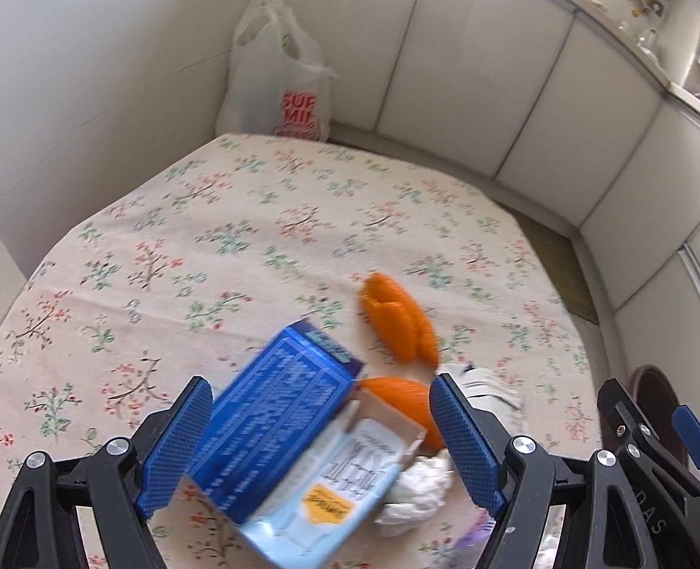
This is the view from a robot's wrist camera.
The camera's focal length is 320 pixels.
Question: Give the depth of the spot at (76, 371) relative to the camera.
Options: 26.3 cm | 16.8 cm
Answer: 16.8 cm

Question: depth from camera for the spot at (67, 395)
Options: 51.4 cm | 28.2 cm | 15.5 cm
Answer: 15.5 cm

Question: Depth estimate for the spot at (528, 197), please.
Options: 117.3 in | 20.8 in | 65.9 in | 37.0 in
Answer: 37.0 in

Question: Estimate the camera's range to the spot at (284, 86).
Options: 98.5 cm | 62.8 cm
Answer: 62.8 cm

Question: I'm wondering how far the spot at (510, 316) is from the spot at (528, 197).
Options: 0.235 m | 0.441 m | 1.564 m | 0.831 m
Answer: 0.831 m

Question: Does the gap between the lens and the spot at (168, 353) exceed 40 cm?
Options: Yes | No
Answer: No

